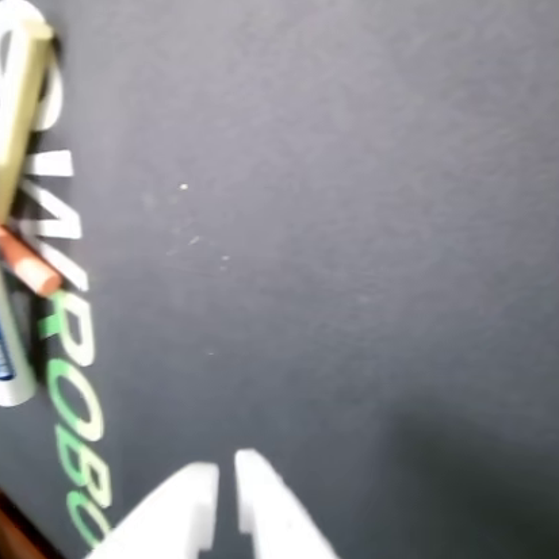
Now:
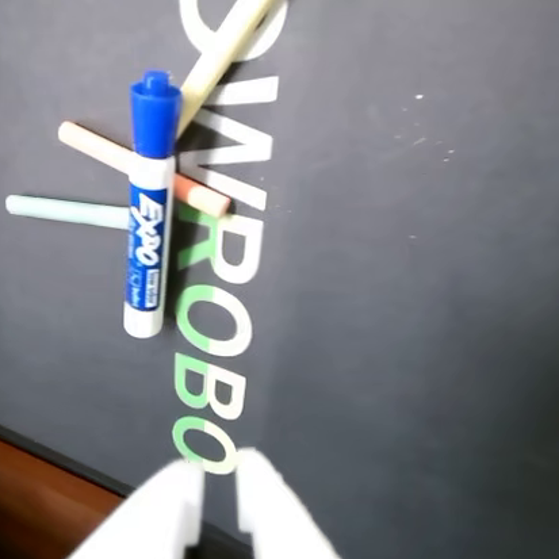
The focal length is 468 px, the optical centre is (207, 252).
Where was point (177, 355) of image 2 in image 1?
[57, 426]
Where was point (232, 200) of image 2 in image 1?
[61, 277]
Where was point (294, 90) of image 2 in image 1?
[86, 165]
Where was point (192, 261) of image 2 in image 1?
[48, 333]
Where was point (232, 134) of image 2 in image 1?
[49, 207]
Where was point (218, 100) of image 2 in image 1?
[33, 170]
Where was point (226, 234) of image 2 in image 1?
[66, 311]
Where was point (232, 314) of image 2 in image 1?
[85, 397]
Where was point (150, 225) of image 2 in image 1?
out of view
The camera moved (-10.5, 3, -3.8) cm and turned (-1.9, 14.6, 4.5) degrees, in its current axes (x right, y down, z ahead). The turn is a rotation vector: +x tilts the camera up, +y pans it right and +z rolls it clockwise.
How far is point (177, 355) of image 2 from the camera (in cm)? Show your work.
Match in image 1: (57, 426)
Lens distortion: small
Without the rotation = (57, 426) rotated by (1.9, -14.6, -4.5) degrees = (-70, 446)
Disparity in x = -70 - 177 = -247 px
Pixels from centre = -70 - 207 = -277 px
Depth = (focal length · move right - pixels from centre · move ahead) / disparity = (468 · (-10.5) - (-277) · (-3.8)) / (-247) = (-4914 - 1052.6) / (-247) = -5966.6 / (-247) = 24.2 cm
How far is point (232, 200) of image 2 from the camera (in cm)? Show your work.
Match in image 1: (61, 277)
Lens distortion: small
Without the rotation = (61, 277) rotated by (1.9, -14.6, -4.5) degrees = (-82, 281)
Disparity in x = -82 - 232 = -314 px
Pixels from centre = -82 - 207 = -289 px
Depth = (focal length · move right - pixels from centre · move ahead) / disparity = (468 · (-10.5) - (-289) · (-3.8)) / (-314) = (-4914 - 1098.2) / (-314) = -6012.2 / (-314) = 19.1 cm
